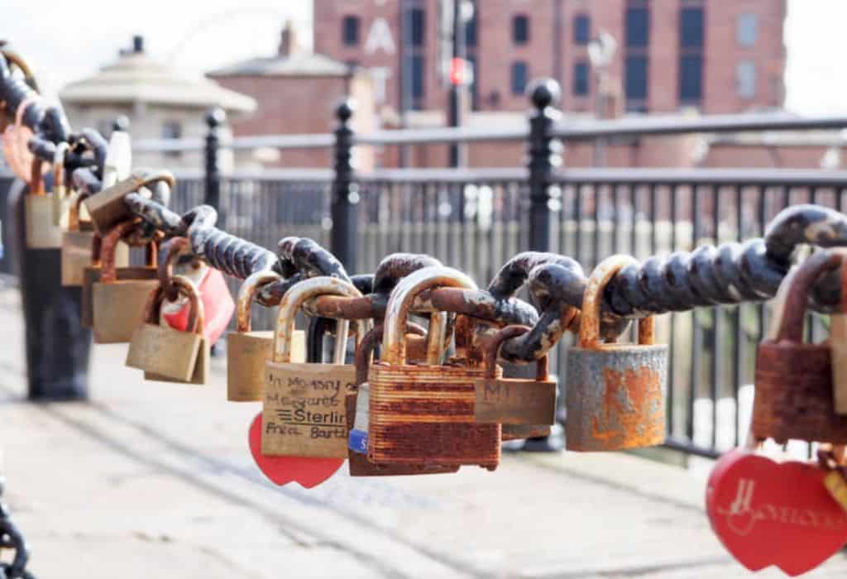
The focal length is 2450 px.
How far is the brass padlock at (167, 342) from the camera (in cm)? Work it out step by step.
Edge pixels: (173, 275), (173, 382)
Physical span ≈ 6.1 cm
Span in pixels = 382 − 275 = 107 px
Distance = focal length × physical span ÷ span in pixels = 2450 × 6.1 ÷ 107 = 139.7 cm
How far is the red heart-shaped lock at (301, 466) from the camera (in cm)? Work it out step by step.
Edge pixels: (249, 425), (334, 473)
Physical span ≈ 4.9 cm
Span in pixels = √((334 − 249)² + (473 − 425)²) = 98 px
Distance = focal length × physical span ÷ span in pixels = 2450 × 4.9 ÷ 98 = 122.5 cm
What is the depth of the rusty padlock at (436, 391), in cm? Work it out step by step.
Edge pixels: (434, 266), (434, 464)
Physical span ≈ 9.0 cm
Span in pixels = 464 − 266 = 198 px
Distance = focal length × physical span ÷ span in pixels = 2450 × 9.0 ÷ 198 = 111.4 cm
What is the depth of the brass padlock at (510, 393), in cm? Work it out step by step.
Edge pixels: (513, 325), (513, 439)
Physical span ≈ 5.2 cm
Span in pixels = 439 − 325 = 114 px
Distance = focal length × physical span ÷ span in pixels = 2450 × 5.2 ÷ 114 = 111.8 cm
